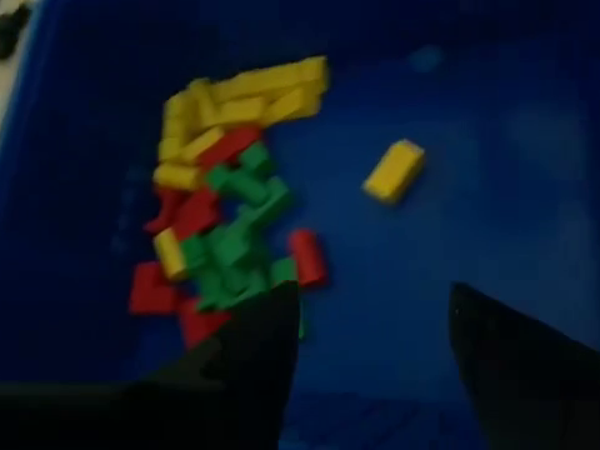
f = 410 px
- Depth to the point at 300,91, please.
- 50.5 cm
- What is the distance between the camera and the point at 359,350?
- 41.8 cm
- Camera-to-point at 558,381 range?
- 5.8 cm
